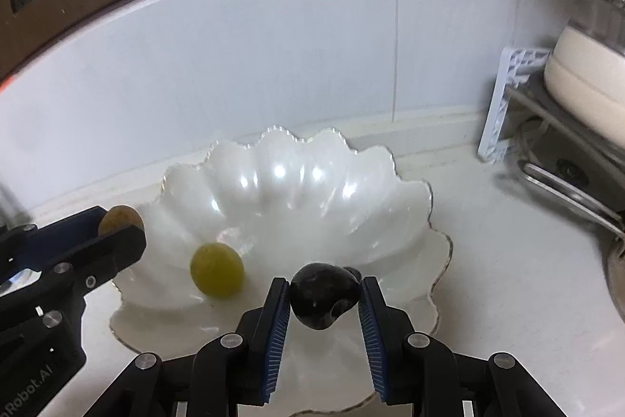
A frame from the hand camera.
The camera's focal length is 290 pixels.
Of the dark wrinkled fruit at (323, 290) and the small yellow fruit at (215, 264), the one sitting further away is the small yellow fruit.
The estimated width of the dark wrinkled fruit at (323, 290) is 1.1 inches.
